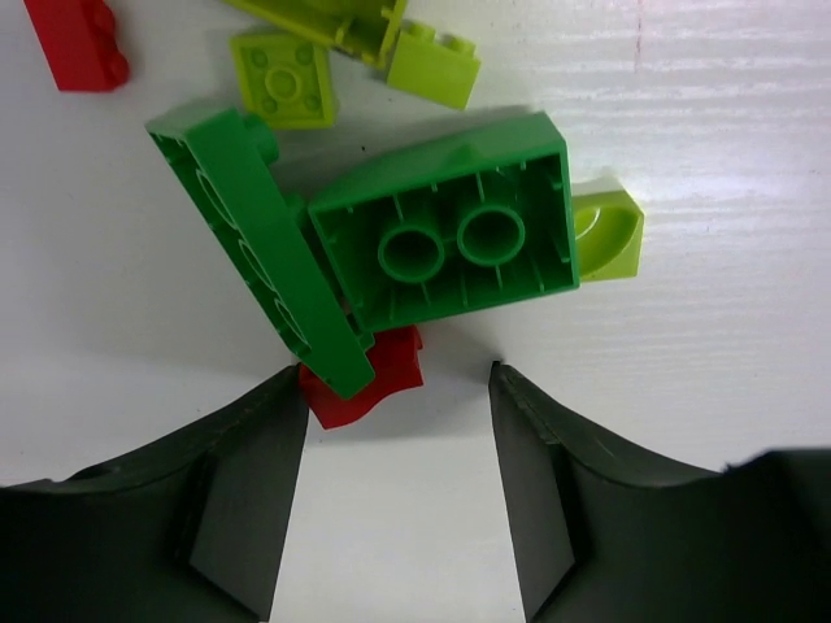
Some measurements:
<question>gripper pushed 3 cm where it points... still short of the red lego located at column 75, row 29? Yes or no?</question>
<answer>no</answer>
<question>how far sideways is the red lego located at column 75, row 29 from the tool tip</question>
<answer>left 2.1 in</answer>
